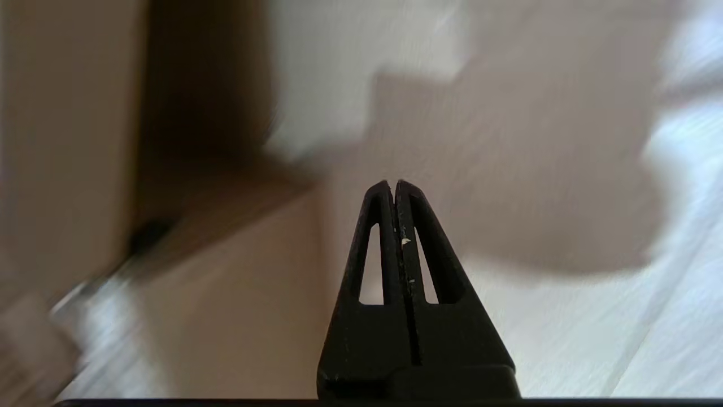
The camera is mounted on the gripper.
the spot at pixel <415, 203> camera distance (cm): 13
